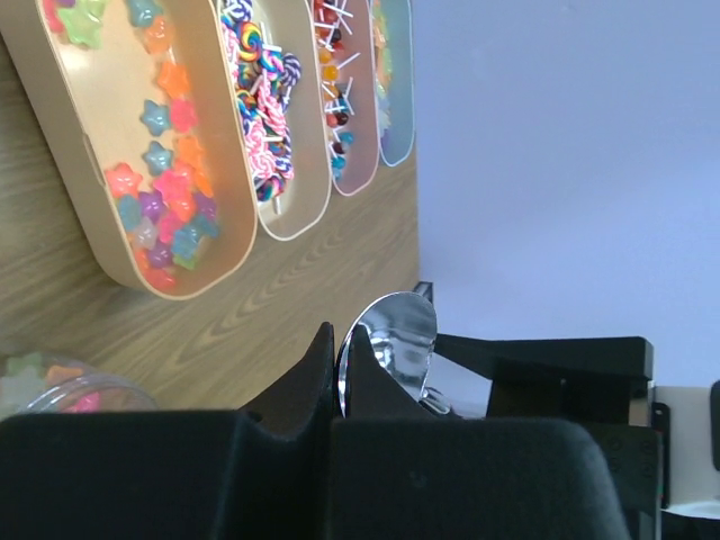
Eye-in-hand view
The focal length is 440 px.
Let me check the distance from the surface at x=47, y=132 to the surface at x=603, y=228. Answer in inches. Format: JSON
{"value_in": 26.2}

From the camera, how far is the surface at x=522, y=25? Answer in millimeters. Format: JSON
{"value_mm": 581}

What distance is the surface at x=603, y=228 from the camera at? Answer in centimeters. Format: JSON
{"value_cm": 64.3}

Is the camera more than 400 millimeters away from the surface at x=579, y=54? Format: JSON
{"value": true}

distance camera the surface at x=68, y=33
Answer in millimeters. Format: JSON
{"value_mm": 221}

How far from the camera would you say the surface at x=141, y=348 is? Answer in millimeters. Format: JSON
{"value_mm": 297}

